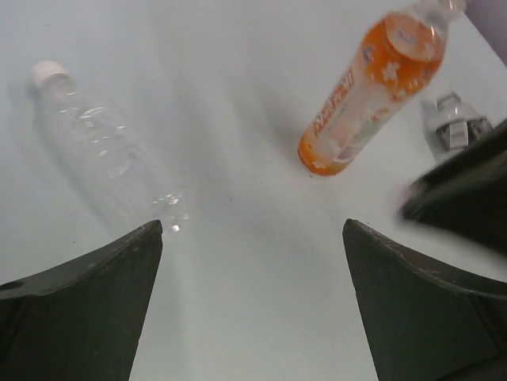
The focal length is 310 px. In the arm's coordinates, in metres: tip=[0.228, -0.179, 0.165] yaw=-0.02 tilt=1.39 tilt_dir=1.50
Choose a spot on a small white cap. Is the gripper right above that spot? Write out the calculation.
Small white cap: at (44, 69)
Spot straight below the gripper: (212, 293)
Gap right in the picture ≈ -0.181 m
Gap up in the picture ≈ 0.194 m
Picture right, in the arm's axes = (cos(yaw), sin(yaw)) = (cos(-0.02), sin(-0.02)) = (1.000, -0.020)
Picture up, in the arm's axes = (-sin(yaw), cos(yaw)) = (0.020, 1.000)
Move = gap right * picture right + gap up * picture up = -0.181 * (1.000, -0.020) + 0.194 * (0.020, 1.000) = (-0.177, 0.198) m
Goal = tip + move = (0.228, -0.179) + (-0.177, 0.198) = (0.051, 0.019) m
Distance to move = sqrt((-0.177)^2 + 0.198^2) = 0.266 m
Lined up (within 0.02 m)? 0.266 >= 0.02, so no
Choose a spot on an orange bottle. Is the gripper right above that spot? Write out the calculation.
Orange bottle: at (398, 57)
Spot straight below the gripper: (212, 293)
Gap right in the picture ≈ 0.110 m
Gap up in the picture ≈ 0.142 m
Picture right, in the arm's axes = (cos(yaw), sin(yaw)) = (cos(-0.02), sin(-0.02)) = (1.000, -0.020)
Picture up, in the arm's axes = (-sin(yaw), cos(yaw)) = (0.020, 1.000)
Move = gap right * picture right + gap up * picture up = 0.110 * (1.000, -0.020) + 0.142 * (0.020, 1.000) = (0.113, 0.140) m
Goal = tip + move = (0.228, -0.179) + (0.113, 0.140) = (0.341, -0.039) m
Distance to move = sqrt(0.113^2 + 0.140^2) = 0.180 m
Lined up (within 0.02 m)? 0.180 >= 0.02, so no
